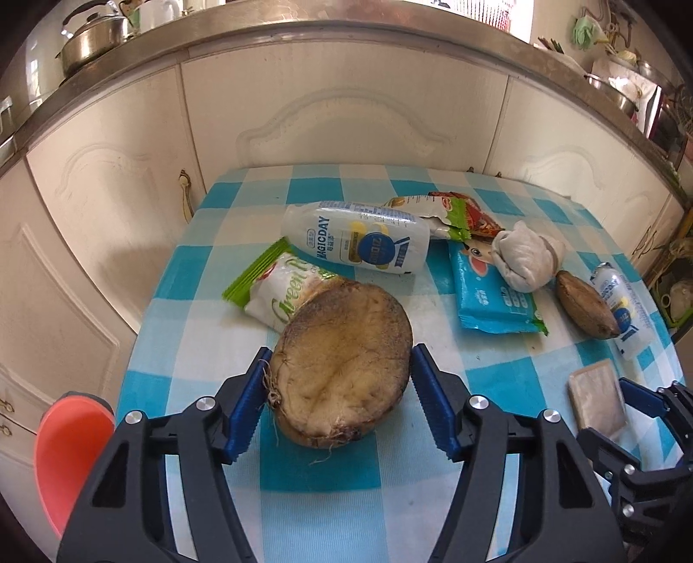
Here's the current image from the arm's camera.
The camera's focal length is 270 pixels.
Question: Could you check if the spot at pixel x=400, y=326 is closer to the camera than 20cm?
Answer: Yes.

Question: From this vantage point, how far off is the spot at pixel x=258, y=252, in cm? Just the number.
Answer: 19.4

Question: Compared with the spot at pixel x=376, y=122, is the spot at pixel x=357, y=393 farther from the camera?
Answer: No.

